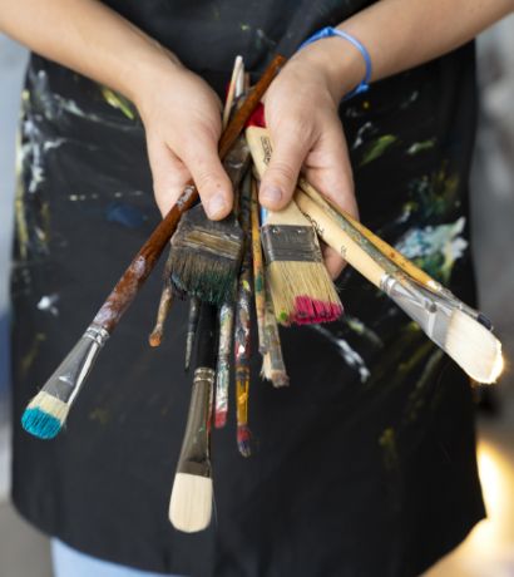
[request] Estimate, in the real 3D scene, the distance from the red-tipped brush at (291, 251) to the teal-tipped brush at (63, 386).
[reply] roughly 18.9 cm
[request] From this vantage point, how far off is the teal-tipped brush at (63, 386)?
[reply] roughly 80.9 cm
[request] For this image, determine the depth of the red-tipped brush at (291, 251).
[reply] roughly 88.3 cm
